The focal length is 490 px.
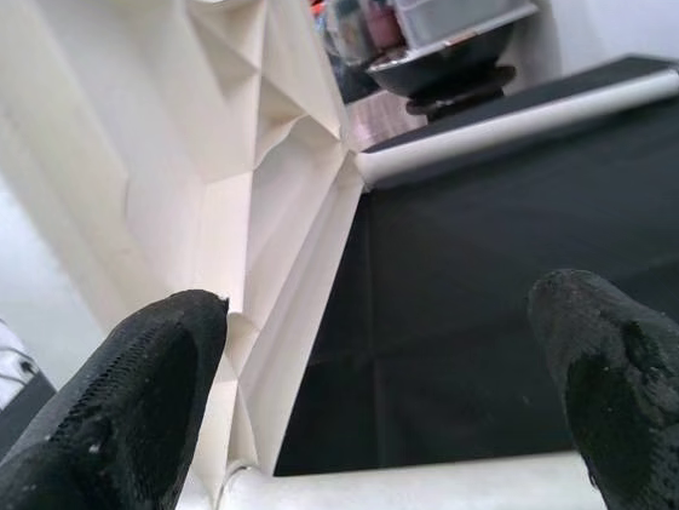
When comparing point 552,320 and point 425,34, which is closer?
point 552,320

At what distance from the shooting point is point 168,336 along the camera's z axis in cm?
7.7

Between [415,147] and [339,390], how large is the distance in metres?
0.357

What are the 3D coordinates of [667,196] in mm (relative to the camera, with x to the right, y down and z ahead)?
(265, -47, 396)

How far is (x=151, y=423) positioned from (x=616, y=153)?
541mm

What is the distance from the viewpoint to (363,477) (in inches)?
8.52

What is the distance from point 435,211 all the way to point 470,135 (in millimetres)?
123

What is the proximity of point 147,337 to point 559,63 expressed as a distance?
110.2 centimetres

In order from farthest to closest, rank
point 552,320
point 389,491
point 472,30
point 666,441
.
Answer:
point 472,30, point 389,491, point 552,320, point 666,441

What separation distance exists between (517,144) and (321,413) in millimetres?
430

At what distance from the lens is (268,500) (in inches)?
8.18

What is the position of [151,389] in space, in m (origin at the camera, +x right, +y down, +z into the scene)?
(-0.026, 0.019, 0.070)

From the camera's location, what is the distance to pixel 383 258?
0.461 meters

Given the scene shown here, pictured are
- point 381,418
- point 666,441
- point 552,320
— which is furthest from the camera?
point 381,418

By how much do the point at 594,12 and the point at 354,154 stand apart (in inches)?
22.72

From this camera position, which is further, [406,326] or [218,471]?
[406,326]

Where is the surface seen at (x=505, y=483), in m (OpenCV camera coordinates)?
(0.062, 0.086, 0.186)

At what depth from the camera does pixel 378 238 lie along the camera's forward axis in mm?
505

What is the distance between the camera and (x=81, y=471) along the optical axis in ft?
0.189

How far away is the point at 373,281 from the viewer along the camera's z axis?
42.9cm

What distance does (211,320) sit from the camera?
0.303 ft

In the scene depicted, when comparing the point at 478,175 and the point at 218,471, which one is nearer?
the point at 218,471

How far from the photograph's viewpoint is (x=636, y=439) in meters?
0.069
